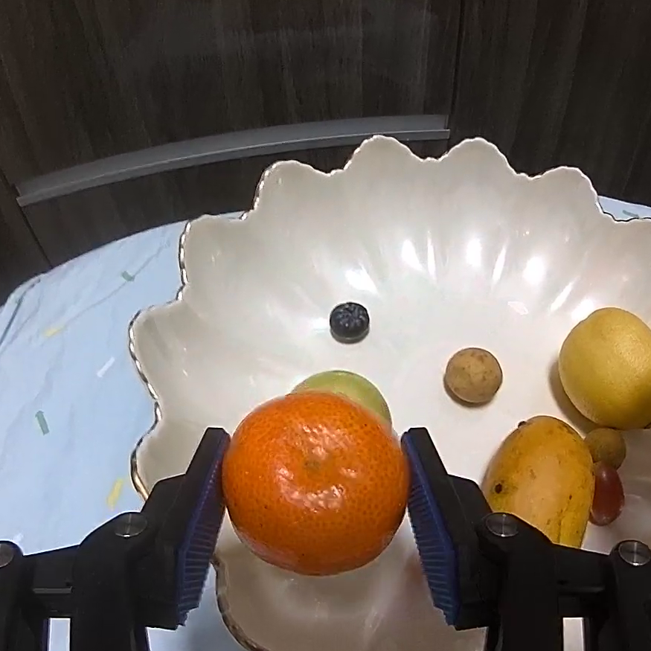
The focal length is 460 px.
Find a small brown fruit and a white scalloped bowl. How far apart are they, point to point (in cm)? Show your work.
Small brown fruit: pixel (472, 374), depth ≈ 20.2 cm
White scalloped bowl: pixel (469, 233), depth ≈ 26.3 cm
Offset across the image ≈ 8.1 cm
Depth offset = 26.3 − 20.2 = 6.1 cm
Straight-line distance = √(offset across the image² + depth offset²) = √(8.1² + 6.1²) = 10.1 cm
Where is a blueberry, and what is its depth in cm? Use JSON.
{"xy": [347, 321], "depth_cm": 23.6}
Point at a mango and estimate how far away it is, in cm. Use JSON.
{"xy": [539, 479], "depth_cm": 15.5}
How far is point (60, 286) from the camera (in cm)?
28.3
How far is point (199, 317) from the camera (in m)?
0.20
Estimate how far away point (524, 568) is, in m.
0.06
